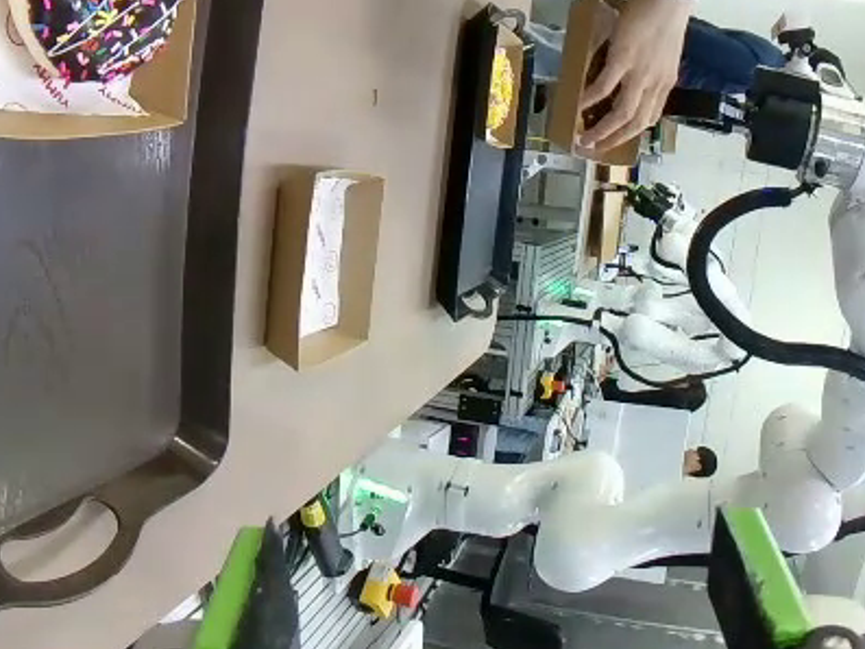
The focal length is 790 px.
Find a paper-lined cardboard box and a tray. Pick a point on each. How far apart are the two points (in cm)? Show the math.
Paper-lined cardboard box: at (325, 290), depth ≈ 64.4 cm
Tray: at (31, 295), depth ≈ 32.2 cm
Gap in the image plane ≈ 6.8 cm
Depth gap = 64.4 - 32.2 = 32.2 cm
Distance = sqrt(gap in the image plane^2 + depth gap^2) = sqrt(6.8^2 + 32.2^2) = 32.9 cm
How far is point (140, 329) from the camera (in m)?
0.409
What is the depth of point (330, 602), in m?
1.121
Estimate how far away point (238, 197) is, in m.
0.441
